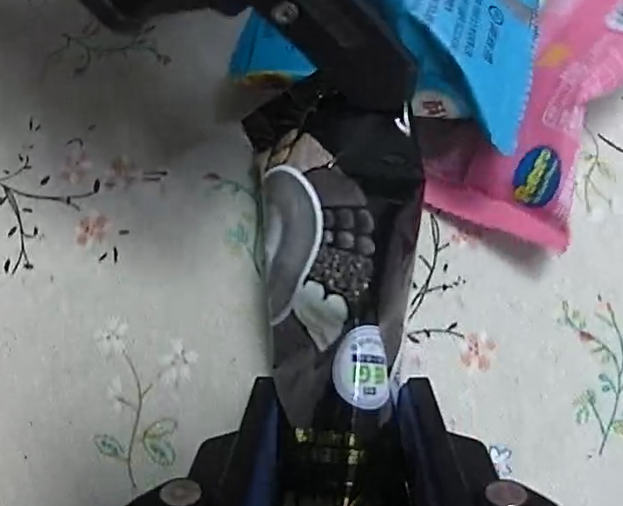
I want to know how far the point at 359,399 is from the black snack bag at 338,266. Approximately 2.8 cm.
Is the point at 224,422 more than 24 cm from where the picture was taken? No.
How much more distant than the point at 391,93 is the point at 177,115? Approximately 4.2 cm.
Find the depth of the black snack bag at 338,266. Approximately 11.0 cm.
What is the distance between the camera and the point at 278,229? Approximately 11.9 cm.
